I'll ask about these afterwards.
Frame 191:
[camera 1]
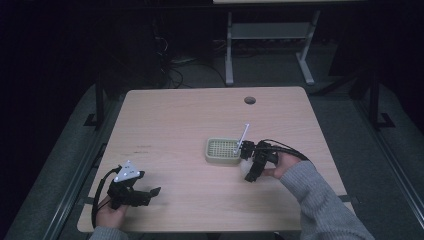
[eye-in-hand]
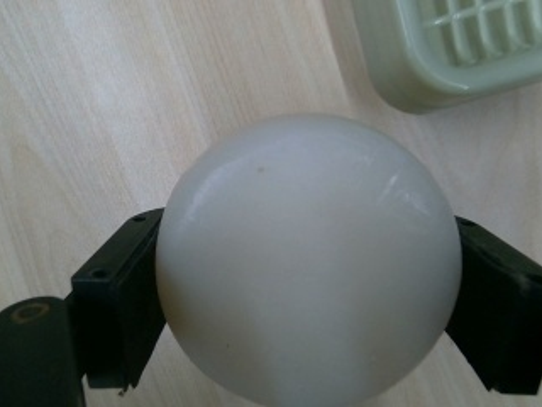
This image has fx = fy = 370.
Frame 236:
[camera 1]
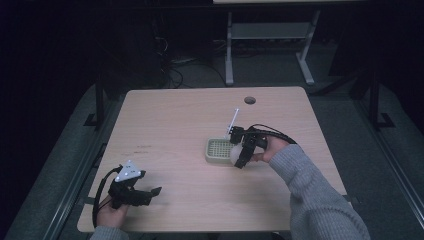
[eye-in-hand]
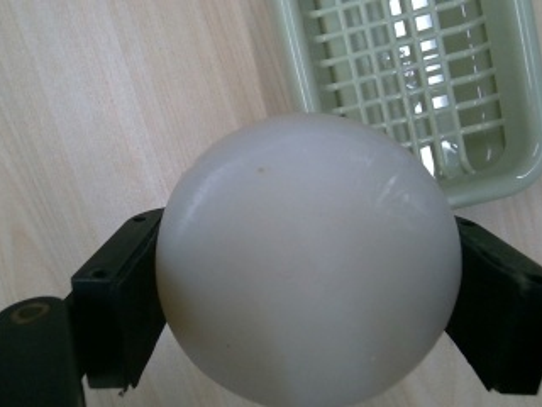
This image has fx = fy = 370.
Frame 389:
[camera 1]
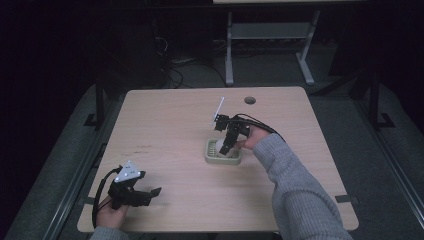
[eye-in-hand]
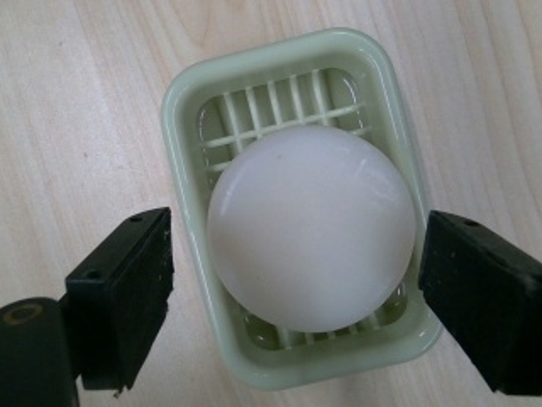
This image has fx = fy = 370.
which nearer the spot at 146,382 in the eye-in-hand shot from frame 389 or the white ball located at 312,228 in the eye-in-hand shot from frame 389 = the white ball located at 312,228 in the eye-in-hand shot from frame 389
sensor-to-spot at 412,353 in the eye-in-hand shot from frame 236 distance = 3.0 in
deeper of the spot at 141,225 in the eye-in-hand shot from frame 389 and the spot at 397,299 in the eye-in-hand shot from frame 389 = the spot at 397,299 in the eye-in-hand shot from frame 389
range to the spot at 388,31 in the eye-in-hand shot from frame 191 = 4.3 in
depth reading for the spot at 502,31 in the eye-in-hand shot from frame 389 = 6.4 in
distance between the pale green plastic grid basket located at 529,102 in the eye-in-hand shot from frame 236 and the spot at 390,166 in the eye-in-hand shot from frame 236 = 3.7 in
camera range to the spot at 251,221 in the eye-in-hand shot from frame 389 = 4.4 in
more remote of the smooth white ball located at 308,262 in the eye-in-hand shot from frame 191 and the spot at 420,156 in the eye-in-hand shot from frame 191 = the spot at 420,156 in the eye-in-hand shot from frame 191
